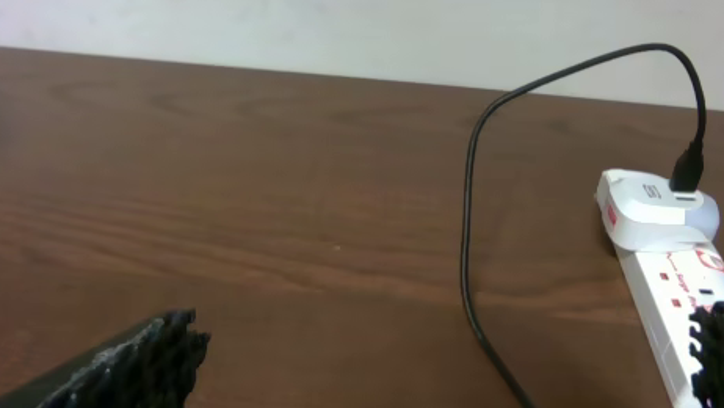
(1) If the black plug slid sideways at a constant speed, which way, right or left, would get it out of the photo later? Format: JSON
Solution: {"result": "left"}
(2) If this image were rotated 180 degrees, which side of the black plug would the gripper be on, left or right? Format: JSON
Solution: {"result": "right"}
